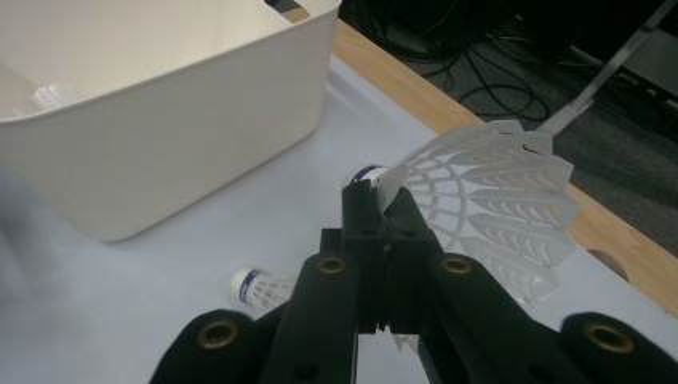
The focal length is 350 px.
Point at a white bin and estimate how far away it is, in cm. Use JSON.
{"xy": [160, 92], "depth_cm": 19.9}
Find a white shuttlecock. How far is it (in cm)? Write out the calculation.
Location: (263, 290)
Endpoints: (256, 310), (265, 274)
Apparent size = √((265 − 256)² + (310 − 274)²) = 37 px
Physical size ≈ 2.6 cm
Depth = focal length × physical size / apparent size = 350 × 2.6 / 37 = 24.6 cm
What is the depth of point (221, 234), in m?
0.300
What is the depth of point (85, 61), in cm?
32.4
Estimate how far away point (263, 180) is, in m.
0.338
